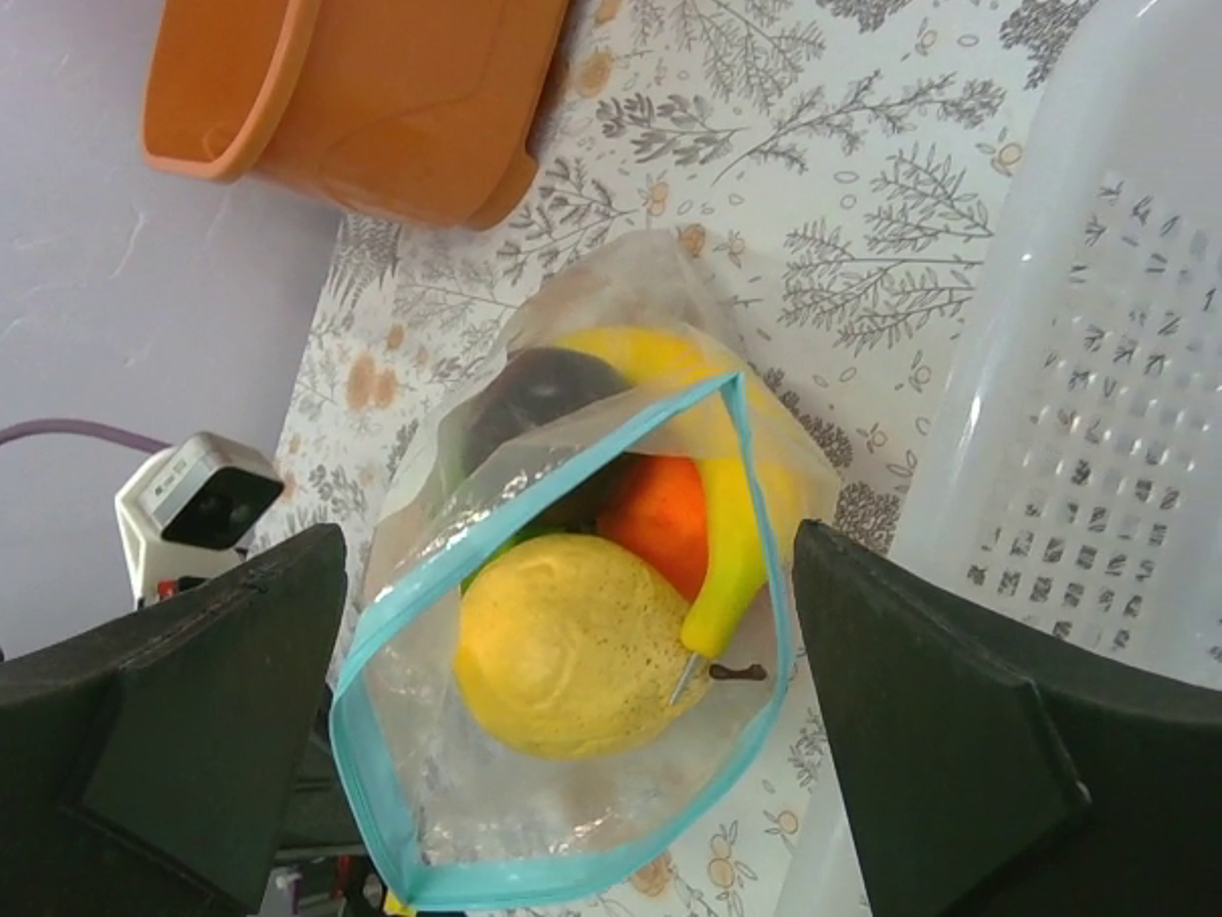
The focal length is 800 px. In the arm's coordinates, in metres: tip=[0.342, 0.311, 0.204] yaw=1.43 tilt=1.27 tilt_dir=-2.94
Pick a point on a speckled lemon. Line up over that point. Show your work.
Speckled lemon: at (568, 663)
Spot straight below the gripper: (968, 586)
Offset right in the image ≈ -0.072 m
Offset up in the image ≈ -0.024 m
Image right, in the arm's axes = (cos(yaw), sin(yaw)) = (cos(1.43), sin(1.43)) = (0.140, 0.990)
Image up, in the arm's axes = (-sin(yaw), cos(yaw)) = (-0.990, 0.140)
Move = offset right * image right + offset up * image up = -0.072 * (0.140, 0.990) + (-0.024) * (-0.990, 0.140) = (0.014, -0.075) m
Goal = tip + move = (0.342, 0.311) + (0.014, -0.075) = (0.356, 0.236) m
Distance to move = sqrt(0.014^2 + (-0.075)^2) = 0.076 m
Lined up already (within 0.02 m)? 0.076 >= 0.02, so no
